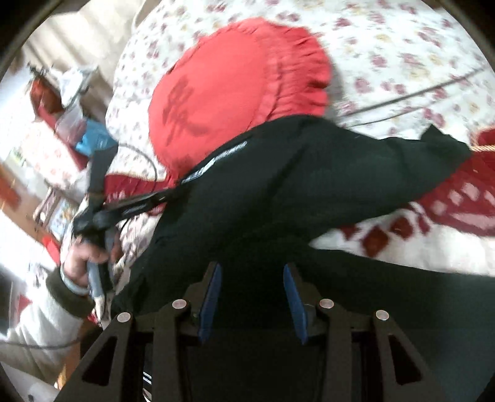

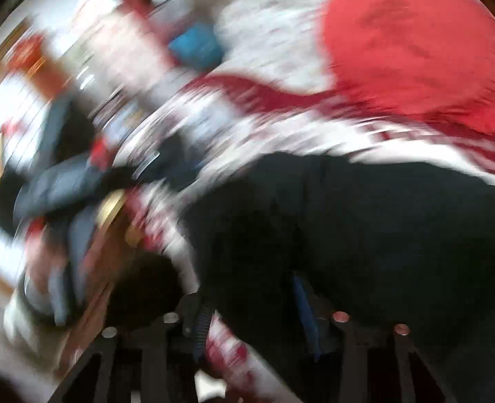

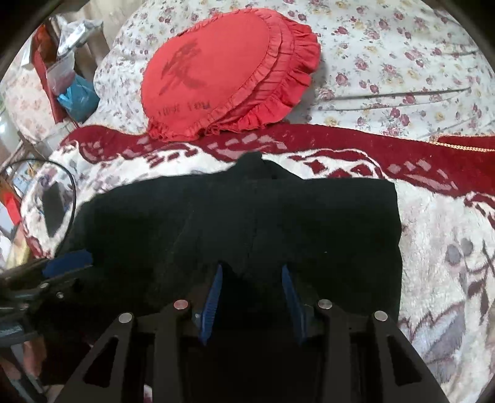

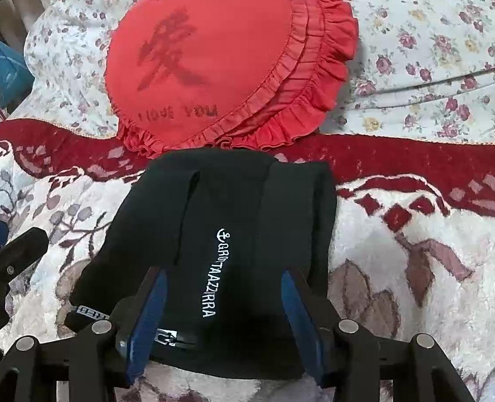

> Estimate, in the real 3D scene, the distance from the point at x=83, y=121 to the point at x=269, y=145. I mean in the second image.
Looks like 249 mm.
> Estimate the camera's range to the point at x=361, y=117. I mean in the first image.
About 240 mm from the camera.
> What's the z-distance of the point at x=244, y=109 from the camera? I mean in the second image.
It's roughly 490 mm from the lens.
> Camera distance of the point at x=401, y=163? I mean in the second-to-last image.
That's 186 mm.
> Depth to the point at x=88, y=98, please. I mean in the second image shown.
Estimated at 1182 mm.
